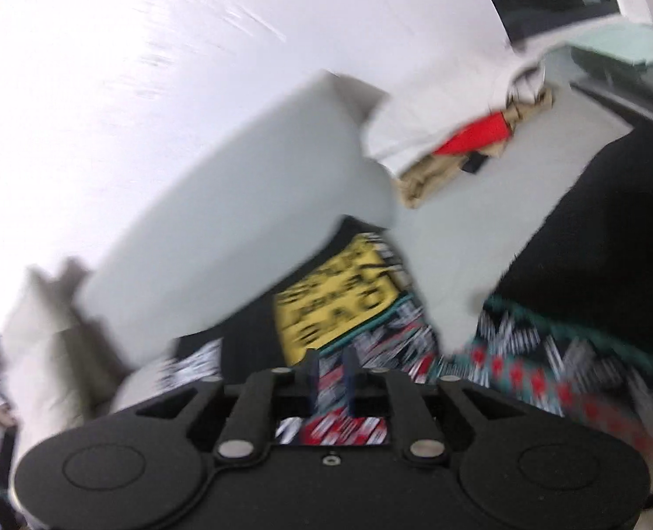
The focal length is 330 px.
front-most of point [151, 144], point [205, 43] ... point [205, 43]
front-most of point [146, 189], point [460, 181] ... point [460, 181]
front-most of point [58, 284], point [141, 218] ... point [141, 218]
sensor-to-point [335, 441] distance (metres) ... 0.28
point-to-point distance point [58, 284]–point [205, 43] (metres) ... 0.87
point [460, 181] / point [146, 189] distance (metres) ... 0.64
